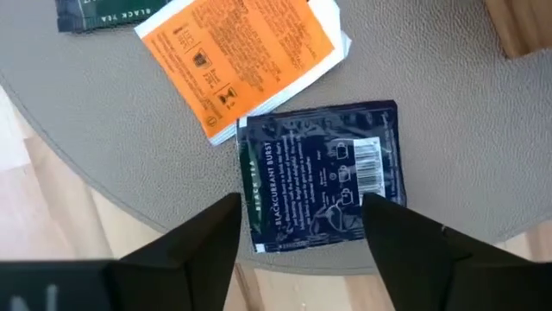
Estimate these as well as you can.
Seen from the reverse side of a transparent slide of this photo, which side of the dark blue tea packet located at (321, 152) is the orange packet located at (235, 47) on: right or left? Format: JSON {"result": "right"}
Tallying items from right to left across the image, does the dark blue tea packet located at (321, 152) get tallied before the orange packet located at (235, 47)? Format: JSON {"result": "yes"}
